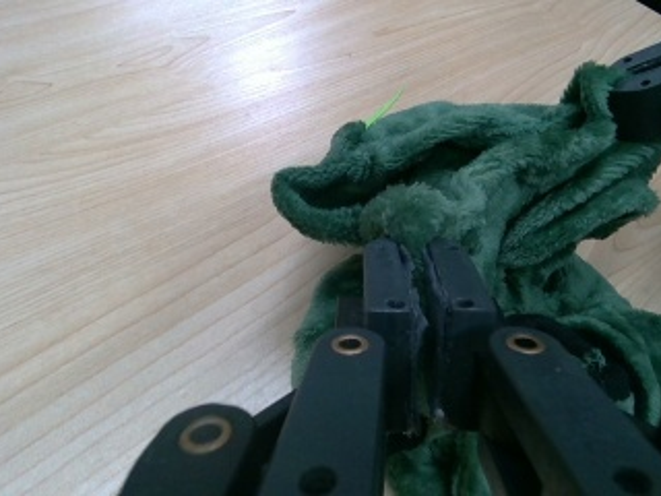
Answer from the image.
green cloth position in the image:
505,195
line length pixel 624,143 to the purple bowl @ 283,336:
purple bowl not found
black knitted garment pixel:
can't see any black knitted garment
